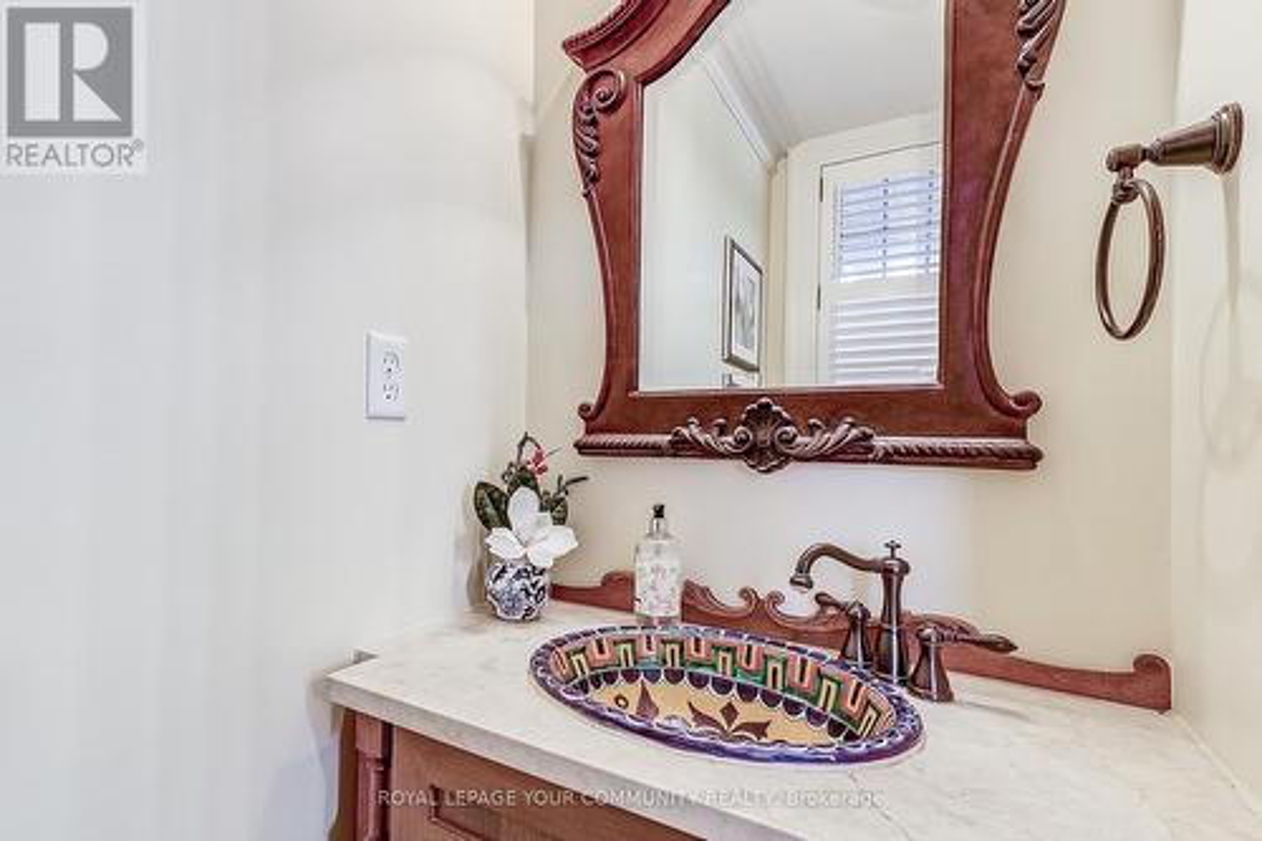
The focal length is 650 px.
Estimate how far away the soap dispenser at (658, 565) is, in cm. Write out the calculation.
Edges: (658, 503), (658, 629)
True size ≈ 18.7 cm
Size in pixels = 629 - 503 = 126 px
Distance = focal length · true size / size in pixels = 650 · 18.7 / 126 = 96.5 cm
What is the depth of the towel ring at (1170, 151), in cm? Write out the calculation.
Edges: (1238, 103), (1108, 336)
True size ≈ 25.4 cm
Size in pixels = √((1238 - 1108)² + (336 - 103)²) = 267 px
Distance = focal length · true size / size in pixels = 650 · 25.4 / 267 = 61.8 cm
